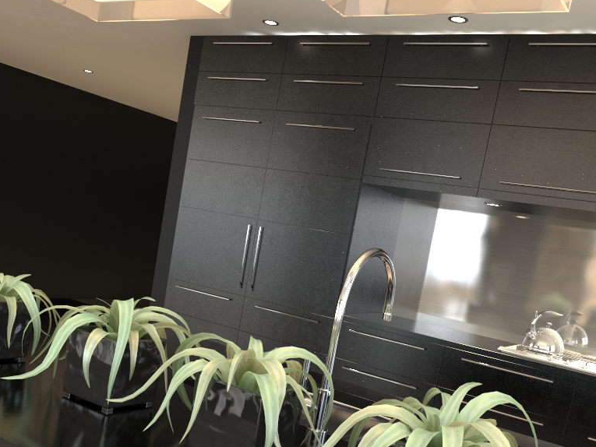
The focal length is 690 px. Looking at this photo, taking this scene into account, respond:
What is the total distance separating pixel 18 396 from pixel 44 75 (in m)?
7.36

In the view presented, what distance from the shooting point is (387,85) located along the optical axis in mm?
4262

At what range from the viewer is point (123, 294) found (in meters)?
9.63

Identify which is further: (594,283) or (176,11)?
(594,283)

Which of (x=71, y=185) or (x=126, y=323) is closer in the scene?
(x=126, y=323)

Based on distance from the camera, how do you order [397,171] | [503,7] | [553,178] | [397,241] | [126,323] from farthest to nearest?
[397,241] → [397,171] → [553,178] → [503,7] → [126,323]

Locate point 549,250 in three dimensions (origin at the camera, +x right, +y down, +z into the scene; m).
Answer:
(1.56, 0.17, 4.34)

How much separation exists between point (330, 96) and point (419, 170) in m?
0.78

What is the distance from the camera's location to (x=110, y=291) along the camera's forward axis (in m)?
9.41

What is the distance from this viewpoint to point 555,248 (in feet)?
14.2

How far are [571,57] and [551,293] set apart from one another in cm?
140

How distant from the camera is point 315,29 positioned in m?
4.48

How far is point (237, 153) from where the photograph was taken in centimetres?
479

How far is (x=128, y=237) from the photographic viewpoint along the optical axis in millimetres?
9587

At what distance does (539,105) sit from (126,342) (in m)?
3.08

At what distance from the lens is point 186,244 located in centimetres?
495

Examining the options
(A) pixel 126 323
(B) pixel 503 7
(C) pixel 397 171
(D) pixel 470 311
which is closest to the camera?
(A) pixel 126 323

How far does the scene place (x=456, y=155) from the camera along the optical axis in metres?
3.99

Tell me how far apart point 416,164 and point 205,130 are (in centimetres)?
162

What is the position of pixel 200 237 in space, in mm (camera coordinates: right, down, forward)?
(-692, 98, 4891)

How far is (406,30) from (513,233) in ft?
4.64

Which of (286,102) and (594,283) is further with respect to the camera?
(286,102)

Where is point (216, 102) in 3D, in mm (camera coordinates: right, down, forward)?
(-572, -834, 4928)
